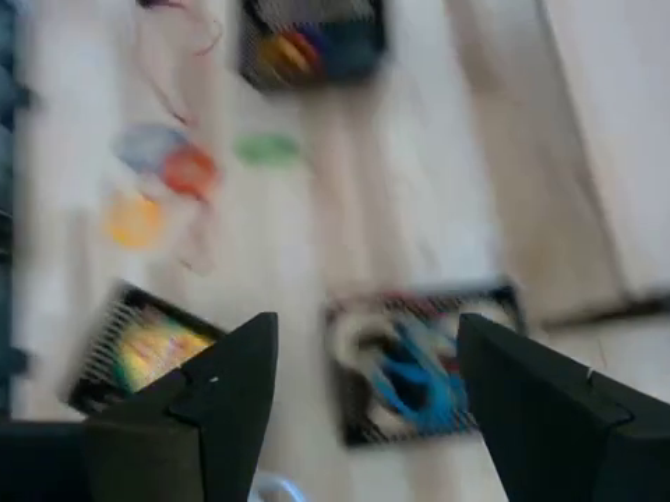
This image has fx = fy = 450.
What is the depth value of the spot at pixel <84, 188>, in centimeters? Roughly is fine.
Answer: 49 cm
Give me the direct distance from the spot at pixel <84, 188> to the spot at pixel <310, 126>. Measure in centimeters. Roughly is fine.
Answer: 26 cm
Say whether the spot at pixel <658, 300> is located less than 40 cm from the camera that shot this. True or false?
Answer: True
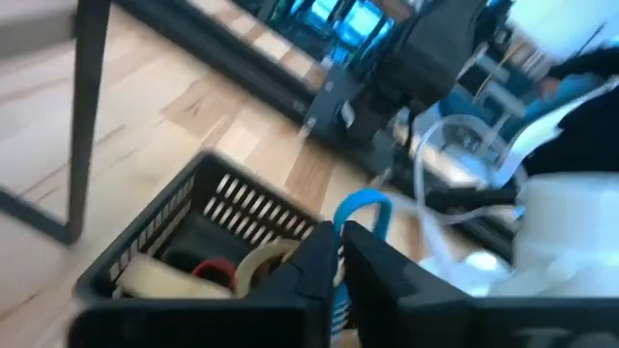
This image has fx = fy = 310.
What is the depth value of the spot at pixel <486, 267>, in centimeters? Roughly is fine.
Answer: 34 cm
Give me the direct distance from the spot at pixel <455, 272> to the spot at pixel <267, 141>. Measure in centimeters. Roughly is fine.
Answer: 23 cm
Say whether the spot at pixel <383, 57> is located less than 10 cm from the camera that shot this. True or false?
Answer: False
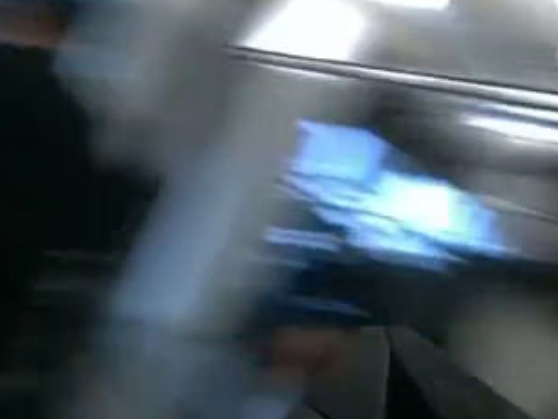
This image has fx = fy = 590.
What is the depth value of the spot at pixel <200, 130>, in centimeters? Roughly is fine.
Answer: 290 cm
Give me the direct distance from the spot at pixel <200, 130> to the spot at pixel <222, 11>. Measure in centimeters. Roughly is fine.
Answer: 61 cm
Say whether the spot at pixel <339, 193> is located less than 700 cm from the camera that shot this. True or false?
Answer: True
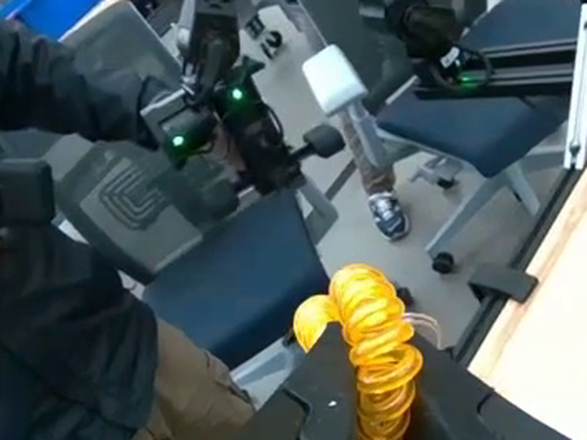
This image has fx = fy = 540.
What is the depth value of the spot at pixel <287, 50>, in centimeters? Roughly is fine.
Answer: 362 cm
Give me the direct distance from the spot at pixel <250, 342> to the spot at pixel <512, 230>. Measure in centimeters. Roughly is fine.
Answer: 84 cm
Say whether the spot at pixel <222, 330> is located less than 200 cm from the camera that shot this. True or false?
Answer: True
